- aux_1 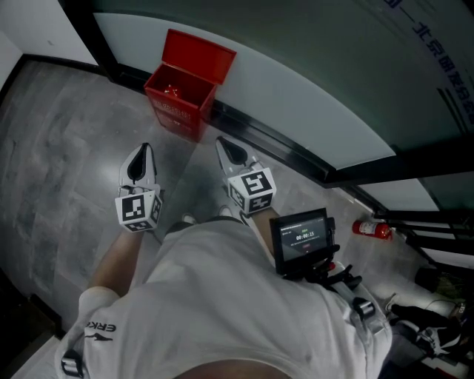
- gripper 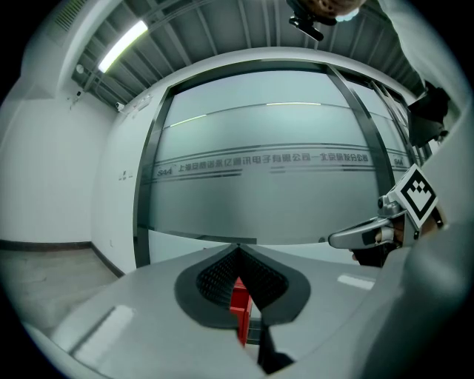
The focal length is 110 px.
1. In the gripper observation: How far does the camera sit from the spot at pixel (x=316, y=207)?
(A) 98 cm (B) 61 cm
B
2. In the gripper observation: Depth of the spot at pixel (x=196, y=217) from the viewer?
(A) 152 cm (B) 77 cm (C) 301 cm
B
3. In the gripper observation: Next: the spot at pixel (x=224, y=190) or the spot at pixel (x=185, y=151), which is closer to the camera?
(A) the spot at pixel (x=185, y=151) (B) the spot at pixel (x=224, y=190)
B
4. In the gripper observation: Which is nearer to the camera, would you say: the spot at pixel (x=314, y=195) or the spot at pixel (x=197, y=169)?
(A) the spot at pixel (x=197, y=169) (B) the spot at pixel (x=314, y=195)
B
